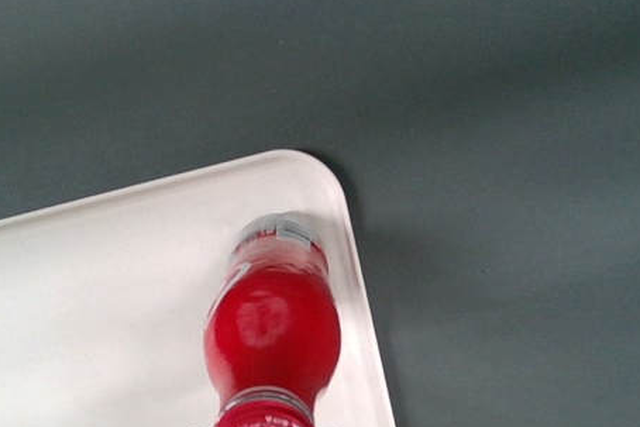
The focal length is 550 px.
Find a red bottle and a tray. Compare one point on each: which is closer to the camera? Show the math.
Red bottle: pixel (274, 330), depth ≈ 17.4 cm
Tray: pixel (20, 355), depth ≈ 33.3 cm
Depths: 17.4 < 33.3
Closer to the camera: red bottle
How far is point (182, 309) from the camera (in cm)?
31.7
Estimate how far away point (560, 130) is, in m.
0.281
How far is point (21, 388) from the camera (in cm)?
33.8
